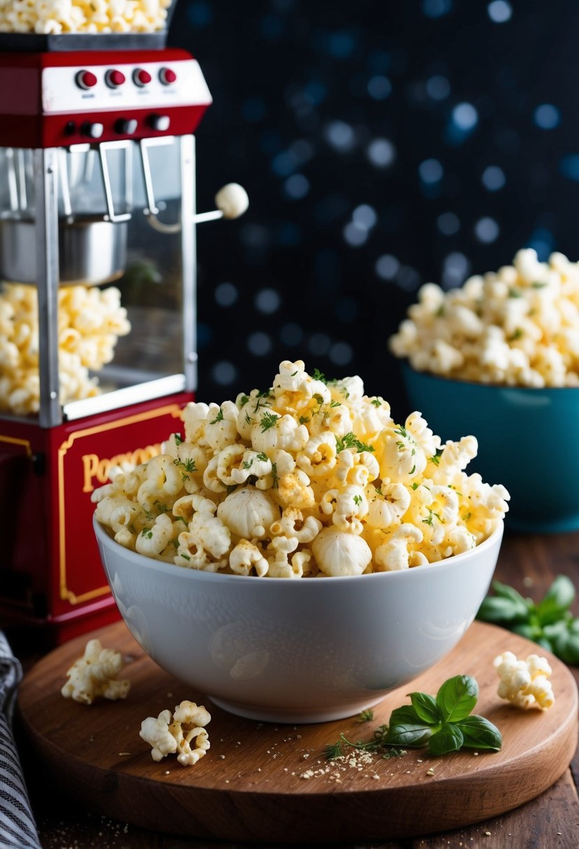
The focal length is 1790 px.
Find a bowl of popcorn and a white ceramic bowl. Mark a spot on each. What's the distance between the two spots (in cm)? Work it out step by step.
Bowl of popcorn: pixel (299, 547), depth ≈ 84.9 cm
White ceramic bowl: pixel (298, 629), depth ≈ 83.2 cm
Gap in the image plane ≈ 3.7 cm
Depth gap = 84.9 - 83.2 = 1.7 cm
Total distance = sqrt(gap in the image plane^2 + depth gap^2) = sqrt(3.7^2 + 1.7^2) = 4.1 cm
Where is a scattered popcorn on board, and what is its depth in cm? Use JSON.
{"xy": [96, 676], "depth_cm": 91.6}
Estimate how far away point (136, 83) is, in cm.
106.0
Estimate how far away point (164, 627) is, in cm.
85.7
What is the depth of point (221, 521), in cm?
83.8
